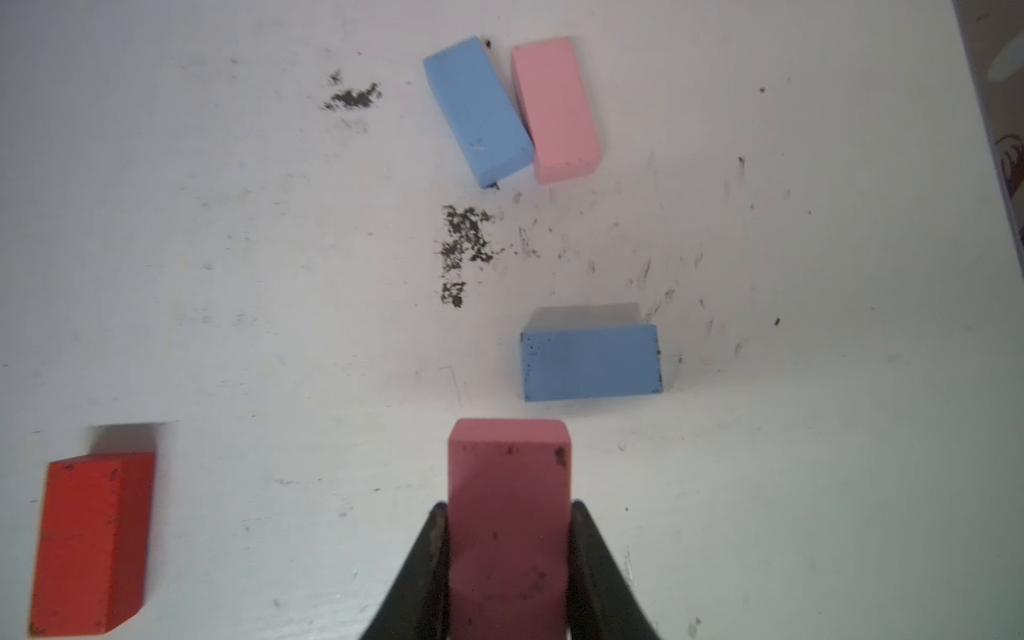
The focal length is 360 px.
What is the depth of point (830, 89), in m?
0.19
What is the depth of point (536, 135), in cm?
16.8
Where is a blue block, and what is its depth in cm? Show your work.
Pixel: (464, 81)
Opposite edges: (449, 126), (508, 97)
Apparent span = √((508 − 449)² + (126 − 97)²) = 66 px
Physical span ≈ 3.0 cm
Distance from the camera = focal length × physical span / apparent span = 360 × 3.0 / 66 = 16.4 cm
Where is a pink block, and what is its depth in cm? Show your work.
Pixel: (510, 458)
Opposite edges: (449, 529), (568, 530)
Apparent span = √((568 − 449)² + (530 − 529)²) = 119 px
Physical span ≈ 2.8 cm
Distance from the camera = focal length × physical span / apparent span = 360 × 2.8 / 119 = 8.5 cm
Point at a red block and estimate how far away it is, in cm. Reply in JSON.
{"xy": [94, 529], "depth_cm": 14.0}
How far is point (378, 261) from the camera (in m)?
0.17
